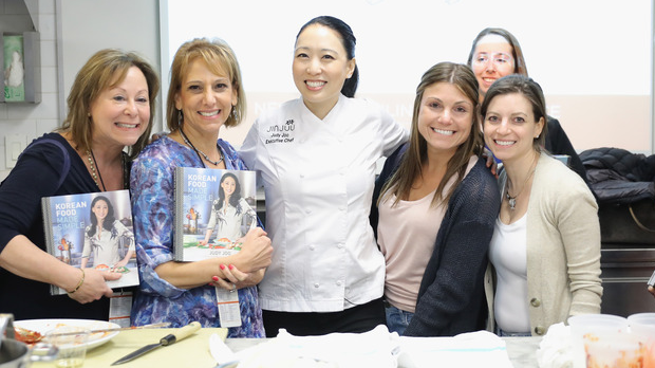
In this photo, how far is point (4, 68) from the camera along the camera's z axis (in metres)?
3.49

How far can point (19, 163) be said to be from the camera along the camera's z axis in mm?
1841

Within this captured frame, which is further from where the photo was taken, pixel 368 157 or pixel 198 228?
pixel 368 157

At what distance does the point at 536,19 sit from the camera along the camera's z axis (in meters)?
3.59

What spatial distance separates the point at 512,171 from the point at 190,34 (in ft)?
6.69

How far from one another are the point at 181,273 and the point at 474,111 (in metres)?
1.00

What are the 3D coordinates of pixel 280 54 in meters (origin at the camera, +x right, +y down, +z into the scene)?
(-0.23, -0.65, 3.63)

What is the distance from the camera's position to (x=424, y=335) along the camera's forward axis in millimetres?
2025

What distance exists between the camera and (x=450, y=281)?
1995 mm

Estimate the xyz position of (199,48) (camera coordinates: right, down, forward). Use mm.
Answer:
(-359, -380, 2037)

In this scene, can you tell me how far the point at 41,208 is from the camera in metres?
1.82

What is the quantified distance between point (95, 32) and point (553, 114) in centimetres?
231

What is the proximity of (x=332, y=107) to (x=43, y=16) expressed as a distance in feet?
6.37

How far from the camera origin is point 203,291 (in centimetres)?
192

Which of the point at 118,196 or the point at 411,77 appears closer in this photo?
the point at 118,196

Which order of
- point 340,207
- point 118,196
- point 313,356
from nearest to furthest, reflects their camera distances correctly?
point 313,356 → point 118,196 → point 340,207

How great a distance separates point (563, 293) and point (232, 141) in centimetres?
213

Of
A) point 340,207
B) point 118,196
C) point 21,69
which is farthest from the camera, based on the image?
point 21,69

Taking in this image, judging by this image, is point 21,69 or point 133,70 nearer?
point 133,70

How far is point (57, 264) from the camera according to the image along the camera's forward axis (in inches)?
69.5

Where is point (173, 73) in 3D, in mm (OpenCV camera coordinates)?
(-434, -312, 2057)

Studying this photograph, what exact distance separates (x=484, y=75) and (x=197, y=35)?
151 cm

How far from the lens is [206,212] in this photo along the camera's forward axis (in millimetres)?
1895
